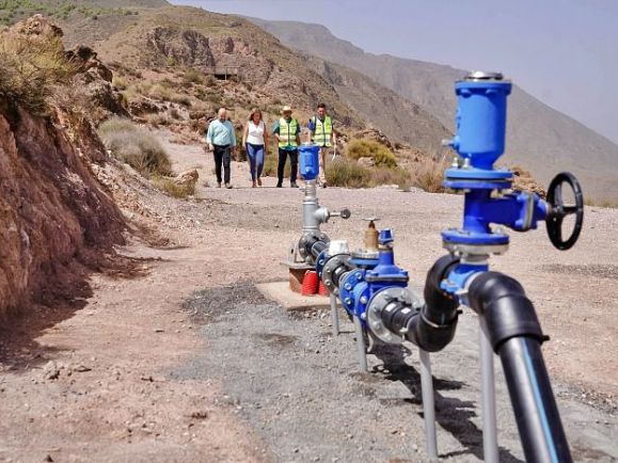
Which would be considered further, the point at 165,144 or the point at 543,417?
the point at 165,144

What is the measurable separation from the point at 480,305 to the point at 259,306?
356 centimetres

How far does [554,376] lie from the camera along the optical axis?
4228 millimetres

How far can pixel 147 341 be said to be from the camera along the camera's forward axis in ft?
14.7

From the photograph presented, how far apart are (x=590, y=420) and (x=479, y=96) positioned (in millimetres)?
2033

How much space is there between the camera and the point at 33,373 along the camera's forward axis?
3.68 meters

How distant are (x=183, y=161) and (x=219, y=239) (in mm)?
11054

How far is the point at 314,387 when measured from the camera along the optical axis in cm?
377

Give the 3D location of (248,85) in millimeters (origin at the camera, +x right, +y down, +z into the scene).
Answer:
(-3527, -8452, 42060)

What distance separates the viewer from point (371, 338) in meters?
3.72

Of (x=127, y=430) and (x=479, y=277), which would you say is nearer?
(x=479, y=277)

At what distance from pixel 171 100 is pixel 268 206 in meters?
21.4

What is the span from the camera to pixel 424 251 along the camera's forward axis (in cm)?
843

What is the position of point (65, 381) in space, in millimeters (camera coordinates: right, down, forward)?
(-1209, 745, 3617)

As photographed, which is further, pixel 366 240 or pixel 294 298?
pixel 294 298

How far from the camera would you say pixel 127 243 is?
7.60 m

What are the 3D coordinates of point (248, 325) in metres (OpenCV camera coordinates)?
(-0.42, 0.65, 4.96)

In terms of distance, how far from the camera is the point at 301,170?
203 inches

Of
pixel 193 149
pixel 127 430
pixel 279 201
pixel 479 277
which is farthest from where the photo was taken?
pixel 193 149

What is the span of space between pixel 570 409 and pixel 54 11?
71557 millimetres

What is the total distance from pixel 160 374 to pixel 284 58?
59.6 metres

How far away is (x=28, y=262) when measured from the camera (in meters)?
5.04

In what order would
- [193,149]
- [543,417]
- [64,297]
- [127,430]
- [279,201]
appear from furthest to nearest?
[193,149]
[279,201]
[64,297]
[127,430]
[543,417]
